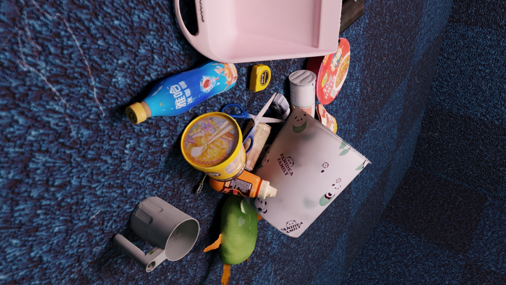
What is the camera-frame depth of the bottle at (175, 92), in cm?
62.0
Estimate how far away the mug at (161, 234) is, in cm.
66.0
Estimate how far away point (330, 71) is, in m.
1.01
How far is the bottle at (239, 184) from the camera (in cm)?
80.4
